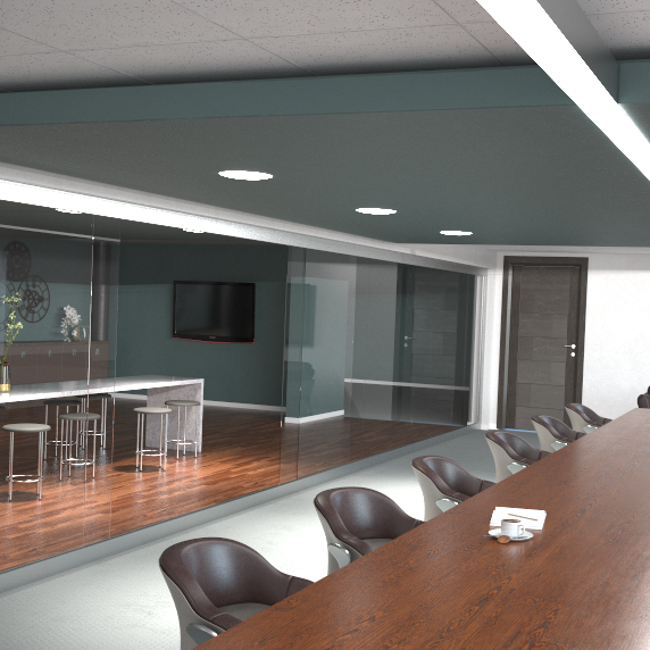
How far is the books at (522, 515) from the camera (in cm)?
359.5
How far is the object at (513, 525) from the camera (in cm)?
330.3
